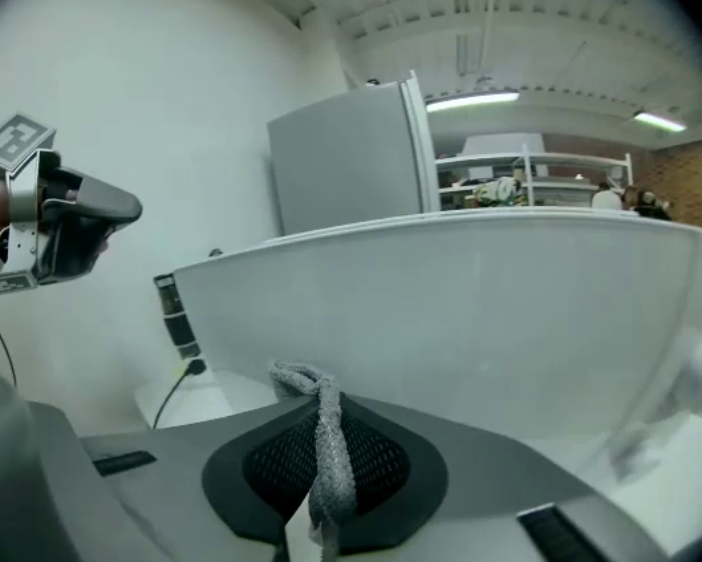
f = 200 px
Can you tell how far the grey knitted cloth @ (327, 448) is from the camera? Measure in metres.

0.080 meters.

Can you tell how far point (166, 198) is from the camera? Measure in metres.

0.448 meters.

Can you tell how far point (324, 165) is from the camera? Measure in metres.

0.663 meters.

